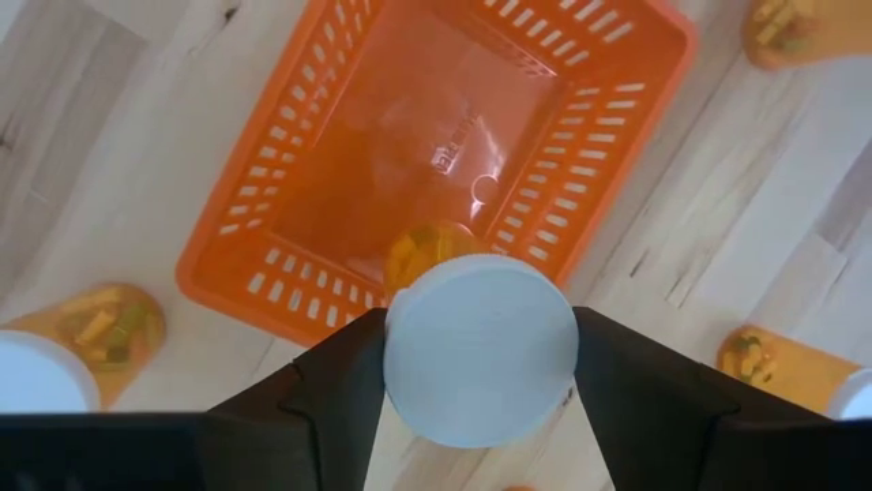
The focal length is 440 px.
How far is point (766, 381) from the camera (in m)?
0.223
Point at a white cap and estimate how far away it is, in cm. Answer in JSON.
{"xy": [483, 332], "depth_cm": 9.4}
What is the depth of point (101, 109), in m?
0.164
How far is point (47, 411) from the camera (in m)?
0.118
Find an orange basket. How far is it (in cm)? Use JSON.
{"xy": [461, 111], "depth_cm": 19.1}
